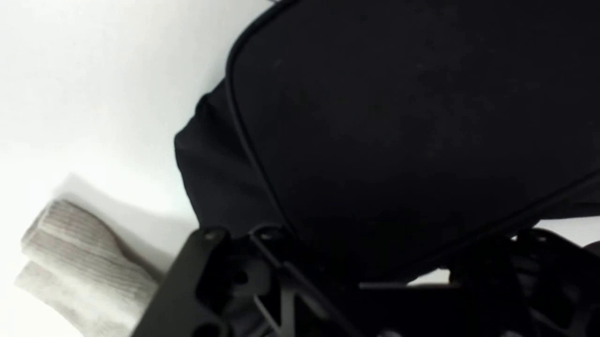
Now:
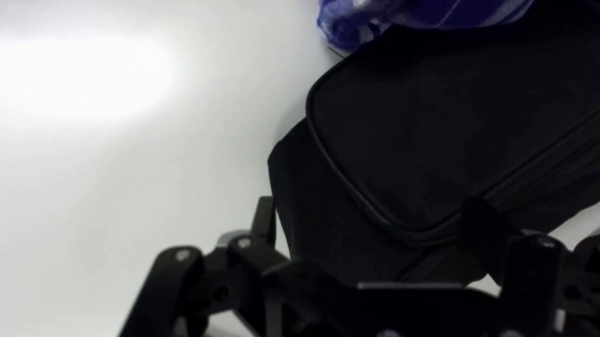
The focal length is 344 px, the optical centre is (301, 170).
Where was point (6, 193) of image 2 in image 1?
out of view
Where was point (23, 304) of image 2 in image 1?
out of view
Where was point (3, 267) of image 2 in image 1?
out of view
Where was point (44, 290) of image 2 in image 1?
out of view
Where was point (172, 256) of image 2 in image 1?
on the gripper
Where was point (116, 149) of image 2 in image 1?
out of view
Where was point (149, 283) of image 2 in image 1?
on the gripper
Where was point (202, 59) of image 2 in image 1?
out of view
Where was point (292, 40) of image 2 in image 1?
out of view
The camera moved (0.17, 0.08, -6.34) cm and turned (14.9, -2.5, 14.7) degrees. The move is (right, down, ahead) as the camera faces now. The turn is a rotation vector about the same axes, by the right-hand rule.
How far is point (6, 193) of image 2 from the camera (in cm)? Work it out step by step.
Match in image 1: out of view, so can't triangulate
Depth by eye ≈ 20.2 cm
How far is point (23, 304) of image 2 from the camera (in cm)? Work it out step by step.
Match in image 1: out of view, so can't triangulate
Depth by eye ≈ 21.9 cm
